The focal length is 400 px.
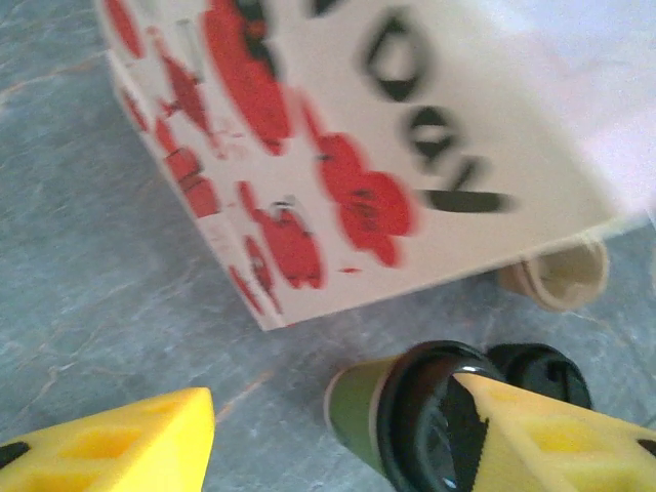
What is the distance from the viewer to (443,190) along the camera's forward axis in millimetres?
85

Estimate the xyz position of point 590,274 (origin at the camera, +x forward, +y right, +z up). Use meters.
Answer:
(0.340, 0.228, -0.023)

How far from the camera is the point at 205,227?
28.8cm

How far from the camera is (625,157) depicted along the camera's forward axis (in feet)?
0.198

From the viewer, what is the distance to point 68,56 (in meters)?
0.296

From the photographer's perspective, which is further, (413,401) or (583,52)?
(413,401)

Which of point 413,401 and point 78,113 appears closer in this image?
point 413,401

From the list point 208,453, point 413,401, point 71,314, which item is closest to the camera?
point 208,453

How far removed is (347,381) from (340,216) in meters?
0.176

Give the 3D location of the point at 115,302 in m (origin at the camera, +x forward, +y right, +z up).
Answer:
(0.267, -0.138, -0.037)

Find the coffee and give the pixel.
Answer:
(381, 414)

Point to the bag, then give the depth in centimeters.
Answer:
[338,144], 10.8 centimeters

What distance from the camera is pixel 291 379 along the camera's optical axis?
297 mm

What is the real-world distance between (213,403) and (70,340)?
0.327ft

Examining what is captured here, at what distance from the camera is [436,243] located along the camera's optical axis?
0.312 ft

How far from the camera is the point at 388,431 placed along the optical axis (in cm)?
19.8

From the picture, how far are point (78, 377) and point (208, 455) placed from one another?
0.206 m

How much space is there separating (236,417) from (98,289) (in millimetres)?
126

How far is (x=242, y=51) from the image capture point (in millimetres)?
127
